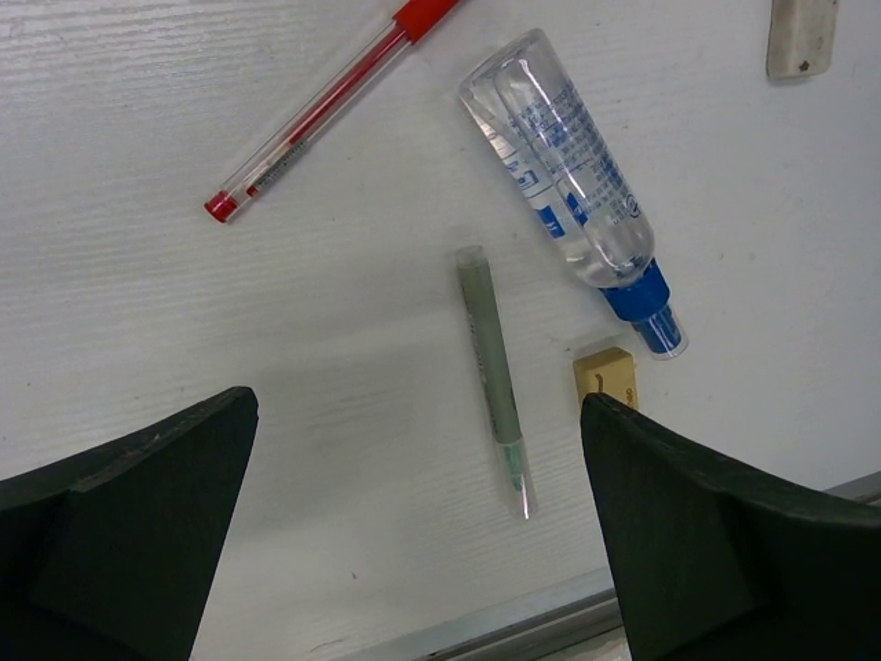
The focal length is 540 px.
(1) Is the grey pen at <472, 265> leftward or rightward of the gripper?
Solution: right
(2) Do you know how far the fingertips are from the red pen at <415, 21> (cm)? Roughly is fine. Number only.
Solution: 12
(3) After going 4.9 cm forward, am I still short of the grey pen at <472, 265>? Reply YES or NO.
Solution: YES
